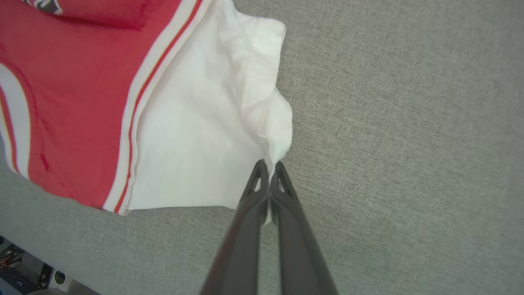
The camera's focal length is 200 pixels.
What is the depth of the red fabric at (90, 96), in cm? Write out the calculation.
Actual span ≈ 12.9 cm
Edges: (90, 24), (90, 205)
Apparent span = 205 - 24 = 181 px
Distance from the camera = focal length · actual span / apparent span = 200 · 12.9 / 181 = 14.3 cm
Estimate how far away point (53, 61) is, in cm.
13.8
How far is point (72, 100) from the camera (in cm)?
13.9
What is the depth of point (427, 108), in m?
0.13
